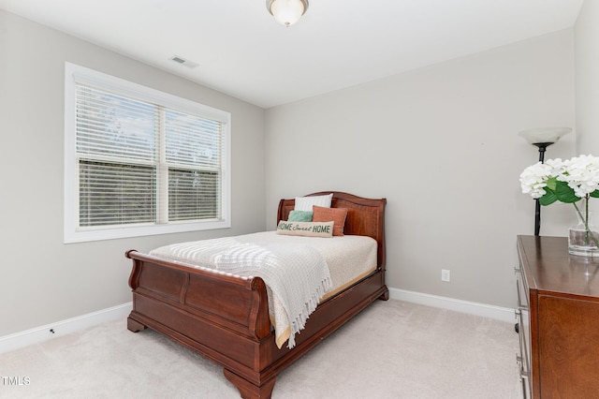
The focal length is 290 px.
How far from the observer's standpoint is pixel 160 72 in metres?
3.15

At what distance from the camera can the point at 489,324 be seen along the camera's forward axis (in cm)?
259

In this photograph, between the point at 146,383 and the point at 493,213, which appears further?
the point at 493,213

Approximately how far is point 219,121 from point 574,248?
142 inches

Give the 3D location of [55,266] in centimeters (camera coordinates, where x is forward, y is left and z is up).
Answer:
(243, 204, -56)

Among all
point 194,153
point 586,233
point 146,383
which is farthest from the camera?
point 194,153

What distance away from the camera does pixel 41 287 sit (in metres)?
2.36

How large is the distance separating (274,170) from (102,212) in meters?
2.29

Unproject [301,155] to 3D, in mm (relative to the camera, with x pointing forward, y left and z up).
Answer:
(4082, -33, 626)

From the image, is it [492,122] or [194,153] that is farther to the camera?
[194,153]

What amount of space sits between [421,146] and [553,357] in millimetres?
2542

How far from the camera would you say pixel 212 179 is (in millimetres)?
3812

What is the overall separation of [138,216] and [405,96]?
3.16m

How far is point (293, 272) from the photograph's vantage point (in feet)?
6.03

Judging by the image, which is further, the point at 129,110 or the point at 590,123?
the point at 129,110

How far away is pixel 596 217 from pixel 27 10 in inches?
167

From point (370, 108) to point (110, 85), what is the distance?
2732mm

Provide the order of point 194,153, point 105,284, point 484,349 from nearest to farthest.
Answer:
point 484,349 → point 105,284 → point 194,153

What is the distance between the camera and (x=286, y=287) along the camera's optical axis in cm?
175

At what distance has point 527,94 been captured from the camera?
2592mm

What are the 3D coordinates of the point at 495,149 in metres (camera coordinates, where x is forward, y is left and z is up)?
(2.72, -1.84, 0.47)

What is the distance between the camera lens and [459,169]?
2906 millimetres

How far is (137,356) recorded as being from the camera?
2084 mm
